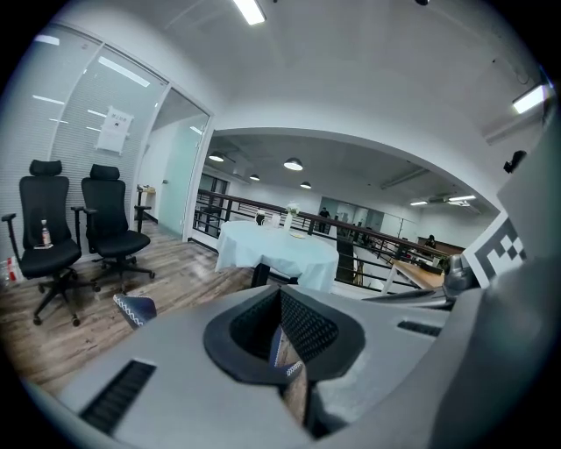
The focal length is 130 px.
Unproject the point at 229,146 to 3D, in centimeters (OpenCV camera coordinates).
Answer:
(-217.4, -330.5, 510.8)

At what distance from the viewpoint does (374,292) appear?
5.001 feet

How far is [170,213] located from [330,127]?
3.113 m

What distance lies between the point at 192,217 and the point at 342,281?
2.719 meters

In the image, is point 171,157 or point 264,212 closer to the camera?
point 264,212

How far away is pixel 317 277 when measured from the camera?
2.365 ft

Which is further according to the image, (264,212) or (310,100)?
(310,100)

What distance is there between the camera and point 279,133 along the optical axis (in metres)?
1.901

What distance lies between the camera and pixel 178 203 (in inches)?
82.05

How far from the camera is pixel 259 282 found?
0.954 metres

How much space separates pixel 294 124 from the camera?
166.1 cm

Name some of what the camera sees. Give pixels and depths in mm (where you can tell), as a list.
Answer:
- backrest (134, 310)
- table (276, 250): 749 mm

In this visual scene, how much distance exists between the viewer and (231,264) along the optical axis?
76.7 centimetres

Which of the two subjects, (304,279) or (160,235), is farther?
(160,235)

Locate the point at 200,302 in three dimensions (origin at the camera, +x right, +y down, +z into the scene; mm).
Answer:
(-720, 738, 993)

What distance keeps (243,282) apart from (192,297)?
60.4cm

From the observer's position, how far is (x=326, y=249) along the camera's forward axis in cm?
104.1

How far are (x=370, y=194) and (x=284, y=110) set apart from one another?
197.98 inches
